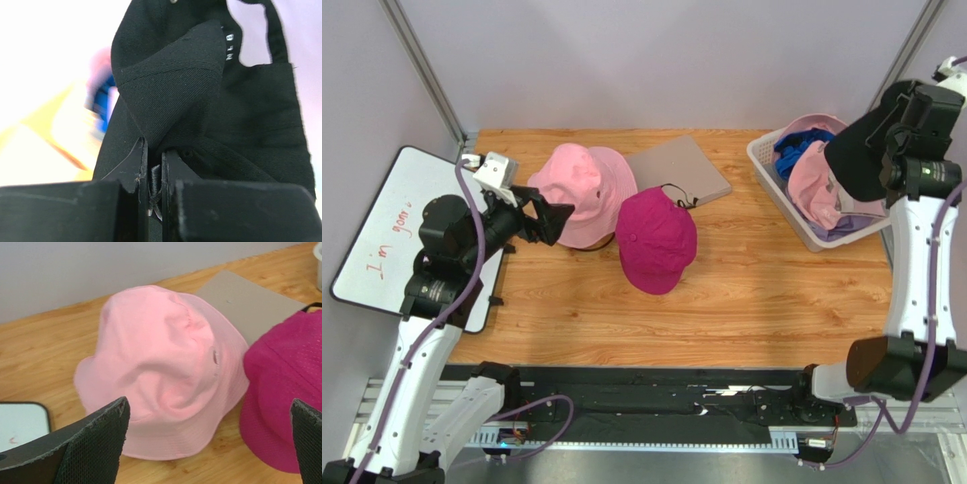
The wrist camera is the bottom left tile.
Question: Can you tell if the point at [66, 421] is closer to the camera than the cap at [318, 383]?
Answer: no

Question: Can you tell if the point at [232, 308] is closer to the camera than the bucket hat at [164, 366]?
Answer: no

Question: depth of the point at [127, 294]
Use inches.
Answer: 13 in

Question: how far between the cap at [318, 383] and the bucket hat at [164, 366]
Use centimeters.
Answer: 16 cm

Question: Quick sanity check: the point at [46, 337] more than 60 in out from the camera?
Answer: no

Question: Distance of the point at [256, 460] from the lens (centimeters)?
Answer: 46 cm

